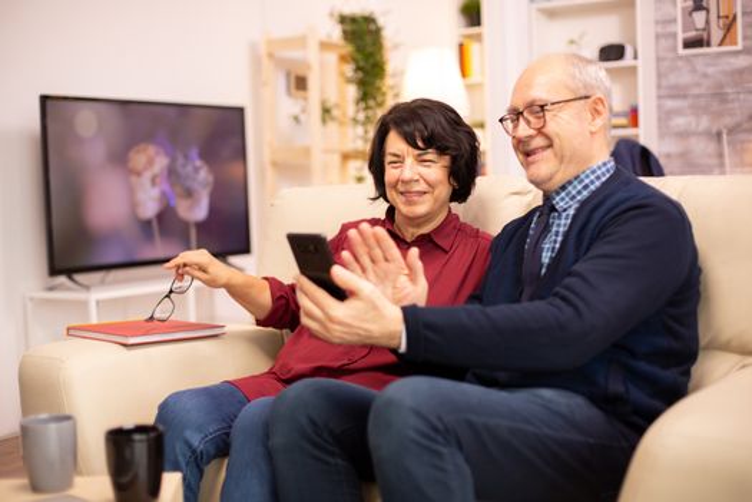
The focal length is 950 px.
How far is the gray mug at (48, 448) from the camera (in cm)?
132.1
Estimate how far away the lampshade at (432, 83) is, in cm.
402.7
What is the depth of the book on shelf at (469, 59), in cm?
594.9
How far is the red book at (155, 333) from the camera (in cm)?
208.8
